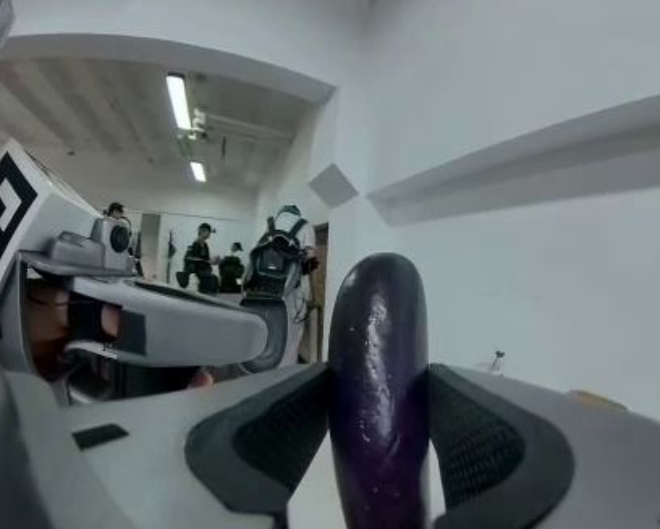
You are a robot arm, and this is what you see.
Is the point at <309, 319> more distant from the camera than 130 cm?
yes
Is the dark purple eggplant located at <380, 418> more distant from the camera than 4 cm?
yes
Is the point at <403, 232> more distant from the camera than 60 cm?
yes
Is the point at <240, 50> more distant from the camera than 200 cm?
no
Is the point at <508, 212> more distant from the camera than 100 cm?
no
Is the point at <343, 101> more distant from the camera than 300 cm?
no
